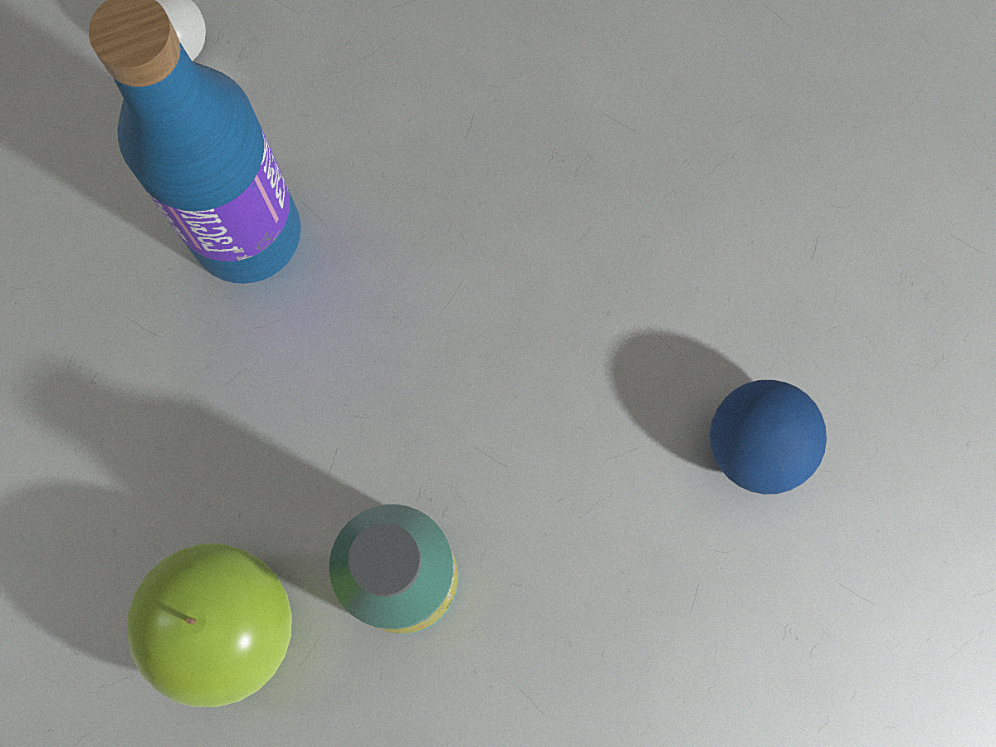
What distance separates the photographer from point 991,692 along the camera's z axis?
678mm

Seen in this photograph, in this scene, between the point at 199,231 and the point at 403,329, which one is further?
the point at 403,329

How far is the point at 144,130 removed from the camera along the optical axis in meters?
0.56

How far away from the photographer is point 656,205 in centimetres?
73.4

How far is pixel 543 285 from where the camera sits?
2.377ft

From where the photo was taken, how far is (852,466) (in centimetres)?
70.3

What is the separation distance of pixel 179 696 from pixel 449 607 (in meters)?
0.14

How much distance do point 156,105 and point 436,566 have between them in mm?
227

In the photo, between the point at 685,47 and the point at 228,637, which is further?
the point at 685,47

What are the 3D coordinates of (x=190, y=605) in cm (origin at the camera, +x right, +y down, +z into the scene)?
(-13.9, 10.5, 62.0)

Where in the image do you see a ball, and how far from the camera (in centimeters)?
(768, 436), 65.0 centimeters

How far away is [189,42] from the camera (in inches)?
28.48

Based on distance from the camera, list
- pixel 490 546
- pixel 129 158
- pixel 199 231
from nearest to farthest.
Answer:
1. pixel 129 158
2. pixel 199 231
3. pixel 490 546

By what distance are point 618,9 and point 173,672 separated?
0.42 metres

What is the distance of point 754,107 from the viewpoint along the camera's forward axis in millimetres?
746

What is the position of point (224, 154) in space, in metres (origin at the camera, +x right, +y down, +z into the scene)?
(-0.116, -0.093, 0.583)

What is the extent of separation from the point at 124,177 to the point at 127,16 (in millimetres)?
241

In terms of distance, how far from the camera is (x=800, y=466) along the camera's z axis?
25.79 inches
